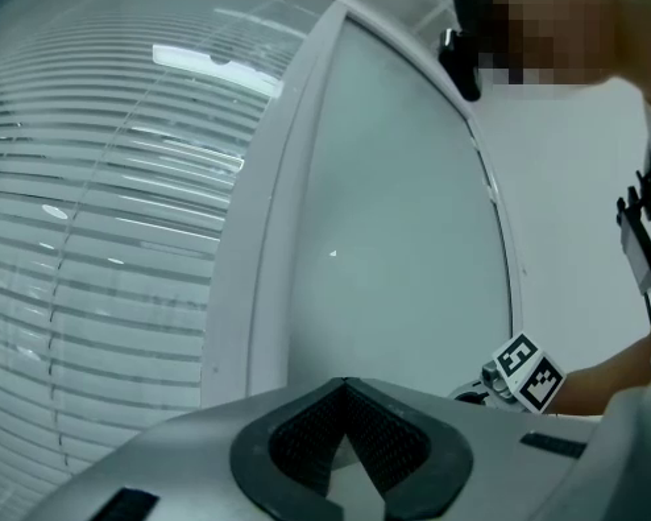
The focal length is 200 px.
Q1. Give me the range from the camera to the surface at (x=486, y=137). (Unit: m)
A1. That's 0.944 metres.

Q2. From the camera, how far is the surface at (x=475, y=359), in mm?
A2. It's 428 millimetres away.

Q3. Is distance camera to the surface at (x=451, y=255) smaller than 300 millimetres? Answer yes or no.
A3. no

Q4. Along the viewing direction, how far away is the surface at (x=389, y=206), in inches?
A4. Estimated at 14.2 inches.

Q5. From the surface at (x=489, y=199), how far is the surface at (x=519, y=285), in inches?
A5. Roughly 16.2 inches in a straight line.

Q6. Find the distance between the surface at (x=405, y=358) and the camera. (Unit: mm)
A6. Estimated at 302 millimetres.

